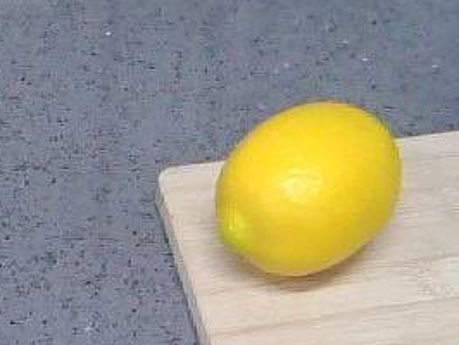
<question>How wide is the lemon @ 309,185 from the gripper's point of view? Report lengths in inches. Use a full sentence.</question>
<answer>Measured across, the lemon @ 309,185 comes to 3.0in.</answer>
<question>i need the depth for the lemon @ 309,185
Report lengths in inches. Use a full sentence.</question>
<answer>The range from the camera to the lemon @ 309,185 is 12.7in.</answer>
